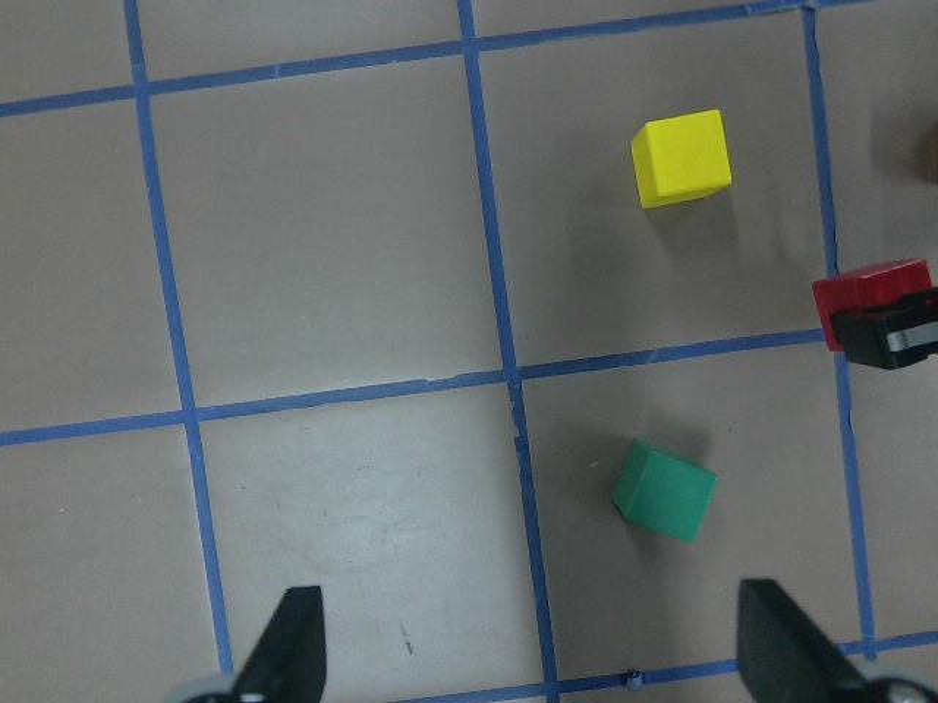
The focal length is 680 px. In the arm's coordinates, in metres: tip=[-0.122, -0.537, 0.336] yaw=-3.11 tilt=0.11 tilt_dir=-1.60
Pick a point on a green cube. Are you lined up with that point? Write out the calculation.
Green cube: at (663, 494)
Spot straight below the gripper: (491, 431)
Error right in the picture ≈ 0.112 m
Error up in the picture ≈ -0.039 m
Picture right, in the arm's axes = (cos(yaw), sin(yaw)) = (cos(-3.11), sin(-3.11)) = (-1.000, -0.032)
Picture up, in the arm's axes = (-sin(yaw), cos(yaw)) = (0.032, -1.000)
Move = error right × picture right + error up × picture up = 0.112 × (-1.000, -0.032) + (-0.039) × (0.032, -1.000) = (-0.113, 0.035) m
Goal = tip + move = (-0.122, -0.537) + (-0.113, 0.035) = (-0.235, -0.502) m
Distance to move = √((-0.113)² + 0.035²) = 0.118 m
Lined up (within 0.02 m)? 0.118 ≥ 0.02, so no
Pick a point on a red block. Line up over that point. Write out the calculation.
Red block: at (871, 286)
Spot straight below the gripper: (491, 431)
Error right in the picture ≈ 0.202 m
Error up in the picture ≈ 0.090 m
Picture right, in the arm's axes = (cos(yaw), sin(yaw)) = (cos(-3.11), sin(-3.11)) = (-1.000, -0.032)
Picture up, in the arm's axes = (-sin(yaw), cos(yaw)) = (0.032, -1.000)
Move = error right × picture right + error up × picture up = 0.202 × (-1.000, -0.032) + 0.090 × (0.032, -1.000) = (-0.199, -0.096) m
Goal = tip + move = (-0.122, -0.537) + (-0.199, -0.096) = (-0.321, -0.633) m
Distance to move = √((-0.199)² + (-0.096)²) = 0.221 m
Lined up before moving (within 0.02 m)? 0.221 ≥ 0.02, so no
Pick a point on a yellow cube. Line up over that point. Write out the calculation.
Yellow cube: at (679, 153)
Spot straight below the gripper: (491, 431)
Error right in the picture ≈ 0.125 m
Error up in the picture ≈ 0.187 m
Picture right, in the arm's axes = (cos(yaw), sin(yaw)) = (cos(-3.11), sin(-3.11)) = (-1.000, -0.032)
Picture up, in the arm's axes = (-sin(yaw), cos(yaw)) = (0.032, -1.000)
Move = error right × picture right + error up × picture up = 0.125 × (-1.000, -0.032) + 0.187 × (0.032, -1.000) = (-0.119, -0.191) m
Goal = tip + move = (-0.122, -0.537) + (-0.119, -0.191) = (-0.241, -0.728) m
Distance to move = √((-0.119)² + (-0.191)²) = 0.225 m
Lined up before moving (within 0.02 m)? 0.225 ≥ 0.02, so no
